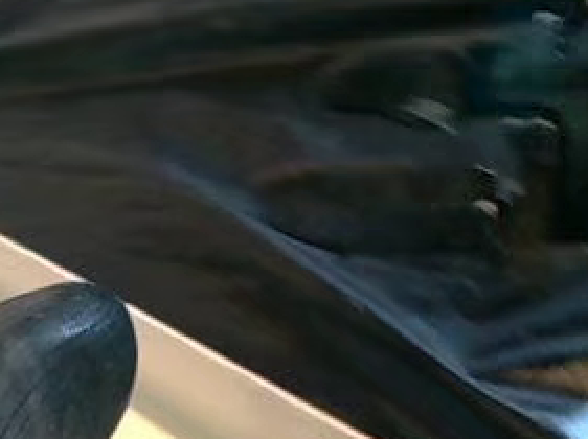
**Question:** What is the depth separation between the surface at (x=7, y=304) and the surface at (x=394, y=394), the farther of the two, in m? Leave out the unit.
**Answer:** 0.133

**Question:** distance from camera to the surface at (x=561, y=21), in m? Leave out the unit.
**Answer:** 0.241

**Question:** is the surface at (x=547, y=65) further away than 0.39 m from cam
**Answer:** No

